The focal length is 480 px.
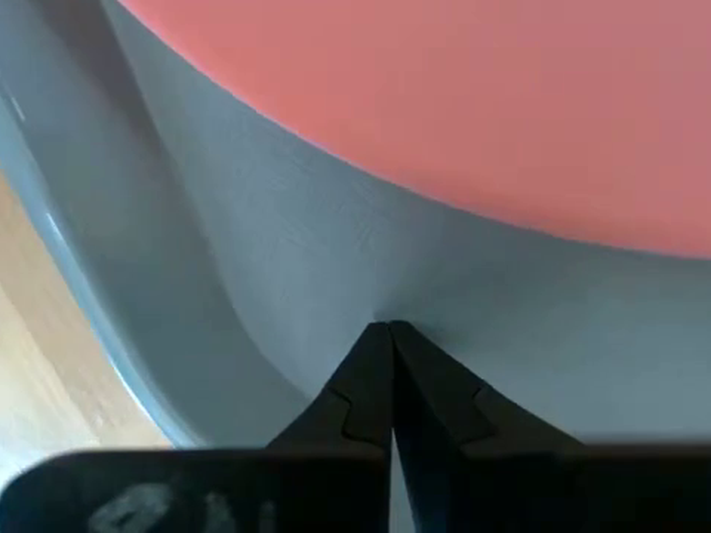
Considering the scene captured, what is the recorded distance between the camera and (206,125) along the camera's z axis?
10.9cm

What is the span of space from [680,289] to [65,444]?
18.8 cm

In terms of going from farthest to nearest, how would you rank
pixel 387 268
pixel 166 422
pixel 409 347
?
1. pixel 166 422
2. pixel 387 268
3. pixel 409 347

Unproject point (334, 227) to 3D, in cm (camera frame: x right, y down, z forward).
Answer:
(-0.5, -0.9, 11.2)

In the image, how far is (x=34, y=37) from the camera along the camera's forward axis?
0.108 metres

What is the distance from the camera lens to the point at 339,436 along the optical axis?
6.0 cm

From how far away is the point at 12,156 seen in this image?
0.117m

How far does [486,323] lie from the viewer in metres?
0.112

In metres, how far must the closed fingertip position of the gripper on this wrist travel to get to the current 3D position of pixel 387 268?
0.019

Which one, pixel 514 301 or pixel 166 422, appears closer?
pixel 514 301

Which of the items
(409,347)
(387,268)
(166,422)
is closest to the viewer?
(409,347)

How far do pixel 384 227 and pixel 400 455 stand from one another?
0.048m

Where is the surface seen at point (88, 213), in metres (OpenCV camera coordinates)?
(-0.068, -0.013, 0.122)

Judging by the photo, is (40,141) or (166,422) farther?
(166,422)

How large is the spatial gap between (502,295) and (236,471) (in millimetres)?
86

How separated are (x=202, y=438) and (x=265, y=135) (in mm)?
92

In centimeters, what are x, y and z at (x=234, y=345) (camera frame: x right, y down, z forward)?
(-3.3, 2.2, 13.1)

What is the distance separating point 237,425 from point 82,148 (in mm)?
85

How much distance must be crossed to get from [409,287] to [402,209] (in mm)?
18

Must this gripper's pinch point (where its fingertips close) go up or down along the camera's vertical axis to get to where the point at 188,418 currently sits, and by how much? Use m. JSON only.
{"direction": "down", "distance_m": 0.026}

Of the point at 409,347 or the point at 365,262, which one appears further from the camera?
the point at 365,262

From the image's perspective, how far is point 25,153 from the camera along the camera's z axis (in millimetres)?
117

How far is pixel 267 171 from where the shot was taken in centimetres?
10.9

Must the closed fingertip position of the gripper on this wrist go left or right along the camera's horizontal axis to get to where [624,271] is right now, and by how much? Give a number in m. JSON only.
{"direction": "right", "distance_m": 0.047}

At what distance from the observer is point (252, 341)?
0.129 meters

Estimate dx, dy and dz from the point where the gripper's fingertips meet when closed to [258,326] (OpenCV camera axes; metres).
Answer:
(-0.035, -0.003, 0.018)

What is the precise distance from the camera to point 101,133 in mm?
115
